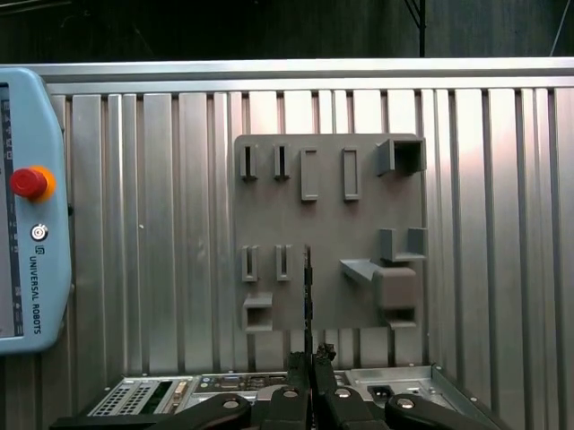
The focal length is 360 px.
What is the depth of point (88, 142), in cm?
39.3
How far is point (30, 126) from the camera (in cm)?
35.8
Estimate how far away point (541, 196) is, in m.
0.409
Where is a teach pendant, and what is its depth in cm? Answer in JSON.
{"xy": [26, 224], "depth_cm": 35.7}
